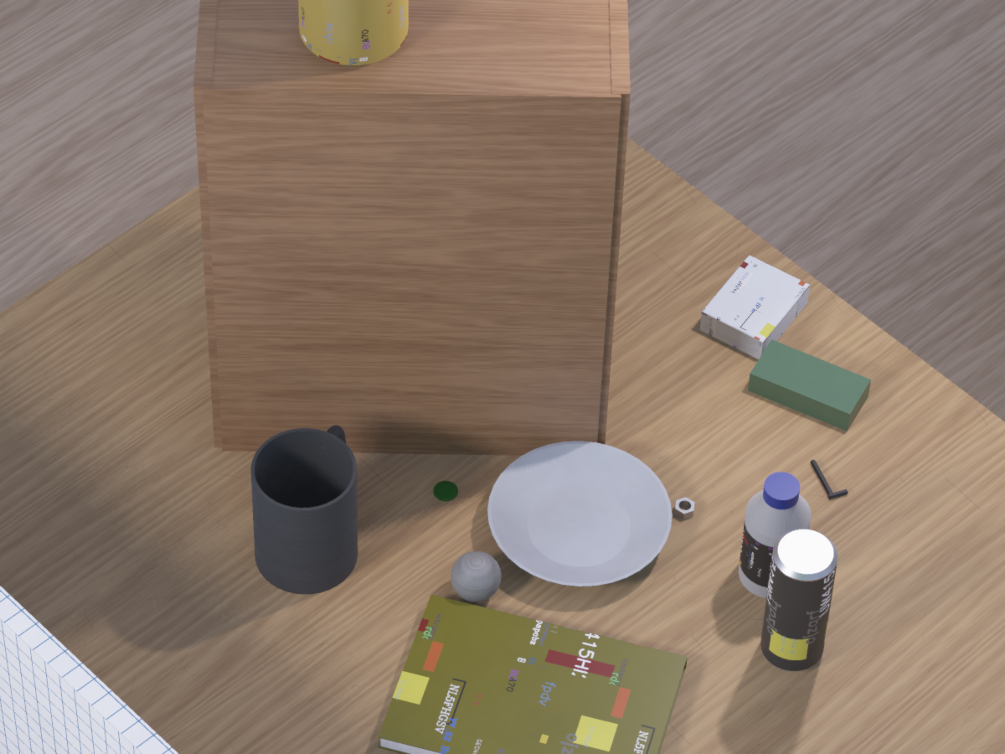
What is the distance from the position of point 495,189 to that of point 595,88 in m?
0.132

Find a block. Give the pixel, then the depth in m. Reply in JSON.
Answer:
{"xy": [809, 384], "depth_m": 3.181}

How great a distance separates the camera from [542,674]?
2981 mm

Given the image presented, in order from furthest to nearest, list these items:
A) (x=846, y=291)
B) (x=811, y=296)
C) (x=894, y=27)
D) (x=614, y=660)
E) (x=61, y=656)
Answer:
(x=894, y=27)
(x=846, y=291)
(x=811, y=296)
(x=614, y=660)
(x=61, y=656)

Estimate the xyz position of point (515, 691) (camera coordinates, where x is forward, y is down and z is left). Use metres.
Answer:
(2.969, 0.260, -0.011)

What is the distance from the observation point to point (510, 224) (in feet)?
9.593

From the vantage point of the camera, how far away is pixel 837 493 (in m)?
3.127

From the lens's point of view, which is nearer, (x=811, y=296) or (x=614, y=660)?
(x=614, y=660)

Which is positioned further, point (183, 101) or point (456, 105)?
point (183, 101)

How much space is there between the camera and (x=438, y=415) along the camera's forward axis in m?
3.110

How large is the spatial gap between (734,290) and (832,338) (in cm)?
9.8

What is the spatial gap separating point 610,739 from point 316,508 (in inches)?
12.08

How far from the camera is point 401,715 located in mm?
2951

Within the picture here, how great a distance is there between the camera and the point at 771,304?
323.7 cm

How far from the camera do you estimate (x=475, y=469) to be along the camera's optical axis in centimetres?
314.0

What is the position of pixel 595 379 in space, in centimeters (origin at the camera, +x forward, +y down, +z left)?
(307.3, 0.2, -7.9)

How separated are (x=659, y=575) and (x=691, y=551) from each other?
3.8 centimetres

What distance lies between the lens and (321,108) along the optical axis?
2.822 metres

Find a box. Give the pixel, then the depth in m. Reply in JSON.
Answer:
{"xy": [754, 307], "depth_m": 3.235}
